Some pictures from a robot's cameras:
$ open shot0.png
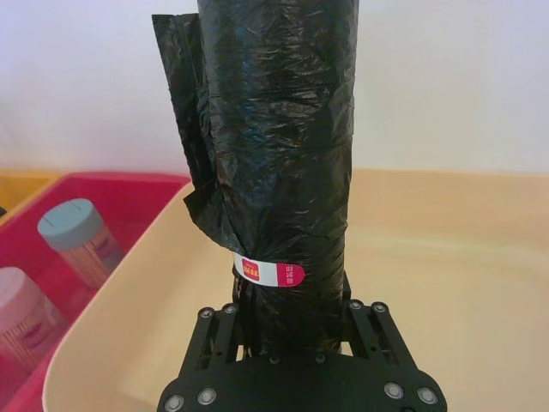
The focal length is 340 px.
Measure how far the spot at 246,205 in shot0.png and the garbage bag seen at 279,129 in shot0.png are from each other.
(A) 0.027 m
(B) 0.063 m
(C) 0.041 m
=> A
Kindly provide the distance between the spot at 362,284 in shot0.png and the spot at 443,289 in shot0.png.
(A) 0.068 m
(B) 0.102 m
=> A
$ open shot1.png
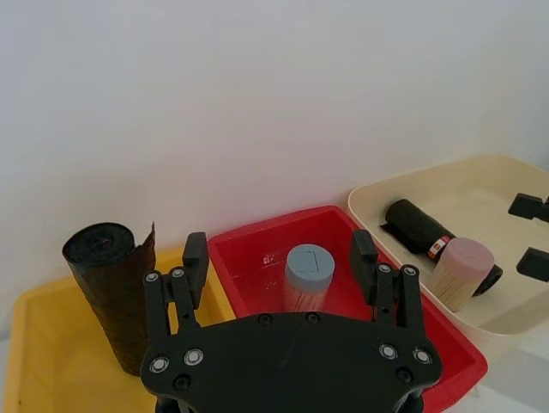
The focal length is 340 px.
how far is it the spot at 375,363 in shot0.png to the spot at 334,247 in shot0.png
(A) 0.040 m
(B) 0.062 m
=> A
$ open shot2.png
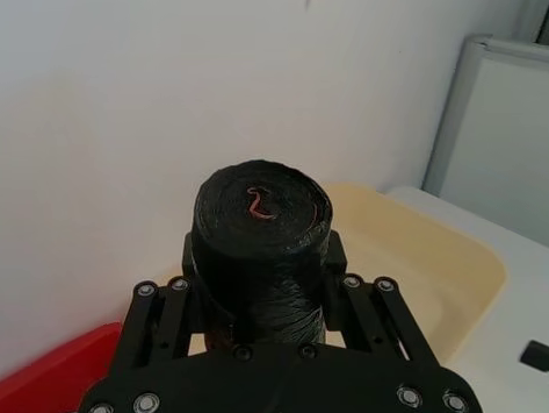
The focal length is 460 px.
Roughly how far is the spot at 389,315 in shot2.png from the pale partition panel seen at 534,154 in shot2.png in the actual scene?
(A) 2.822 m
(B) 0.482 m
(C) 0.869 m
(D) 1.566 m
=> C
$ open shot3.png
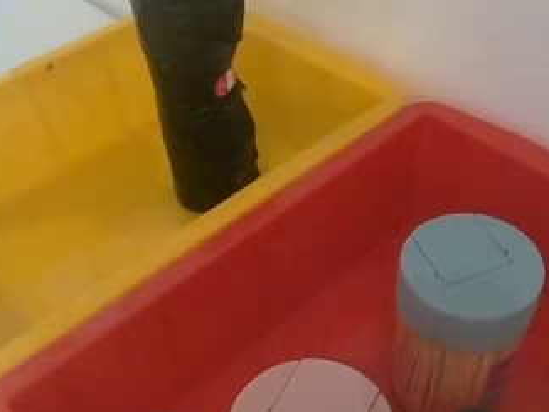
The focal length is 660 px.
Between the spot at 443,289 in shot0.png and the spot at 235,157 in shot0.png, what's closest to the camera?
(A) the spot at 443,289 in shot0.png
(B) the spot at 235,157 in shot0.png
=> B
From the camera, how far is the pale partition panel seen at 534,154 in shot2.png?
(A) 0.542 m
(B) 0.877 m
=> B
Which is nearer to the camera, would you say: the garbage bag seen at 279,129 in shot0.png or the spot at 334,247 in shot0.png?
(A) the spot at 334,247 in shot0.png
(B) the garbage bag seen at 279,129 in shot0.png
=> B
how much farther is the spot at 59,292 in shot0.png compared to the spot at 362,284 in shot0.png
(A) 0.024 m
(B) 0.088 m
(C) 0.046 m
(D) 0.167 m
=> C
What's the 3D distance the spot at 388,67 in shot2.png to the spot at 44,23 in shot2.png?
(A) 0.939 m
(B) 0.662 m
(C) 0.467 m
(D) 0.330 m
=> C
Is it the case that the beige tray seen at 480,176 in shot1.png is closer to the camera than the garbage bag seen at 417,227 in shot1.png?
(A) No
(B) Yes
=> A
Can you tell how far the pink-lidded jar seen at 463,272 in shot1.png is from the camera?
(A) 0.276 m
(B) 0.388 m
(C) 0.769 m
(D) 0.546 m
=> B
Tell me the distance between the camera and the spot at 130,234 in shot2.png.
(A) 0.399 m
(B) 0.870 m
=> A
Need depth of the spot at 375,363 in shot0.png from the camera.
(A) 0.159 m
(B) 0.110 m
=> B
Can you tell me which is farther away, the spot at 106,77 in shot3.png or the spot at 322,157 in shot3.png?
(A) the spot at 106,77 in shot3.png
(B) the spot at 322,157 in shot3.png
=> A
